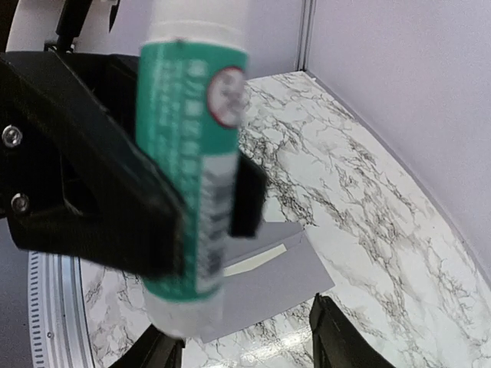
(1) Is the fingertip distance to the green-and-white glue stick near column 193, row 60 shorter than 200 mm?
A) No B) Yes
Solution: B
